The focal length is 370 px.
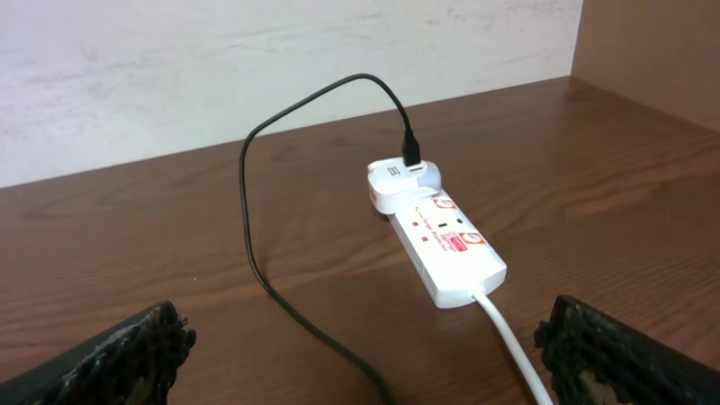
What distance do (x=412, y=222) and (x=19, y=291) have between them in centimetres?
39.8

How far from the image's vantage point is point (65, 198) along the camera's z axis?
51.4 centimetres

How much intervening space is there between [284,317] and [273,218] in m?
0.140

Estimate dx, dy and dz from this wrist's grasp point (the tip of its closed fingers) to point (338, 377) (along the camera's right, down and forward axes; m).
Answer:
(-0.012, 0.085, 0.152)

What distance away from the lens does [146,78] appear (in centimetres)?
51.5

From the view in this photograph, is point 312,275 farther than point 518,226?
No

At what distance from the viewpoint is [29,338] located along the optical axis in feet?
1.026

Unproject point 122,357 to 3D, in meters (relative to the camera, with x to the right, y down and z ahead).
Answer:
(-0.046, 0.031, 0.072)

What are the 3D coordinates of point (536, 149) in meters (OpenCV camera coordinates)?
(0.233, -0.067, 0.473)

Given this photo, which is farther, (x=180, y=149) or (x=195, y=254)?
(x=180, y=149)

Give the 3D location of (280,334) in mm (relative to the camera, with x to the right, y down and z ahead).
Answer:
(-58, 103, 280)

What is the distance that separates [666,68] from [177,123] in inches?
28.17

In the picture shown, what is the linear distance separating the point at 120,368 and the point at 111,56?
55.8cm

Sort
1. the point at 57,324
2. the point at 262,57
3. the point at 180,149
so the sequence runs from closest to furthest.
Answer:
the point at 57,324
the point at 262,57
the point at 180,149

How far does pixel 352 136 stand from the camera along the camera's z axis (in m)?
0.558

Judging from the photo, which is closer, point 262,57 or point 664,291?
point 664,291

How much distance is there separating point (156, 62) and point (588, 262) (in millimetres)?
573

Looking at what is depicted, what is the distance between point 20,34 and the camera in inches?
18.00

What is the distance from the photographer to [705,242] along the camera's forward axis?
31.2cm

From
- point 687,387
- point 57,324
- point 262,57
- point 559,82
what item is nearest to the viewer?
point 687,387

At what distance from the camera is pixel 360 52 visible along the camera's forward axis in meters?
0.567

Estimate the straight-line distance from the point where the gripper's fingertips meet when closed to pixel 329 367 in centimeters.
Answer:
18.0

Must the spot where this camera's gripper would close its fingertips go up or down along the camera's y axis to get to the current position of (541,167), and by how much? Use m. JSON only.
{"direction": "up", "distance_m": 0.075}

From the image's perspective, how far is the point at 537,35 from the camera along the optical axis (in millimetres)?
622

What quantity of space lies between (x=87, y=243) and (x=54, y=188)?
0.199 meters

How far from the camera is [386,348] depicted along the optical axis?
0.260m

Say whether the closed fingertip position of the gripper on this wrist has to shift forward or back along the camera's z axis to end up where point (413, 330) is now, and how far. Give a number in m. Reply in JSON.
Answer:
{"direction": "forward", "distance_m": 0.175}
